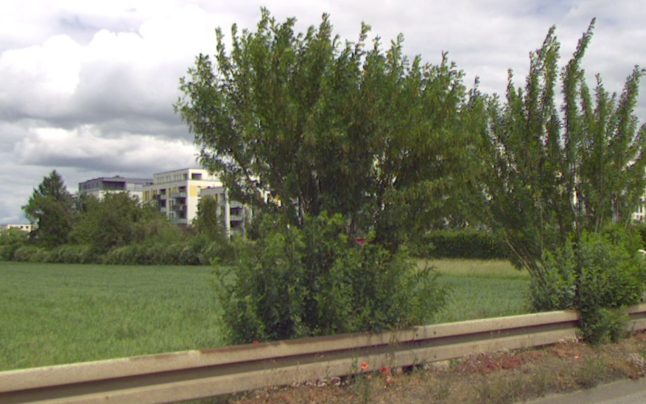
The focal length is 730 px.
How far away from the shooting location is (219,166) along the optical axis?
6.04 metres

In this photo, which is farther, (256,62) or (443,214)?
(443,214)

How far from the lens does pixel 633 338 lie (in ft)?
26.2

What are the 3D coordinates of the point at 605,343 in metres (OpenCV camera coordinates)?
(2.81, 1.36, 7.40)

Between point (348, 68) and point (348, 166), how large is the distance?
1356 millimetres

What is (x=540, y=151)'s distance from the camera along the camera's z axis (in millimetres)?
9048

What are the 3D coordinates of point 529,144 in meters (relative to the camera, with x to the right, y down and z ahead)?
(2.24, -0.59, 8.08)

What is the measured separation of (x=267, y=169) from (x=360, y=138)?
2.70 ft

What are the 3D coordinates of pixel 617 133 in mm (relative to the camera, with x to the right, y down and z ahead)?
(3373, -750, 8603)

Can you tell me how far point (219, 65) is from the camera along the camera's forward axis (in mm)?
5905

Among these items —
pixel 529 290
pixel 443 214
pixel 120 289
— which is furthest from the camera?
pixel 120 289

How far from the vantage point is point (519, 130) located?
323 inches

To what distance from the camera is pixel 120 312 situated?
2441cm

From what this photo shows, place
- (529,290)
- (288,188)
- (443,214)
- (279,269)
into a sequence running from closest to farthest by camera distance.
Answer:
(279,269) < (288,188) < (443,214) < (529,290)

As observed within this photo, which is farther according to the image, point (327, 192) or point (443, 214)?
point (443, 214)

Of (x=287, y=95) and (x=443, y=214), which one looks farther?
(x=443, y=214)

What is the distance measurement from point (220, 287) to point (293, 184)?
1002 millimetres

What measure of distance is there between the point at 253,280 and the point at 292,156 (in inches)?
40.0

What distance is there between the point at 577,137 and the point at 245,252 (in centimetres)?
475

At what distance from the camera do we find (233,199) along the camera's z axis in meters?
6.89

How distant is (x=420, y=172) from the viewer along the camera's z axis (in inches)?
266

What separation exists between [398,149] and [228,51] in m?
1.56

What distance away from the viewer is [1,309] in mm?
25910
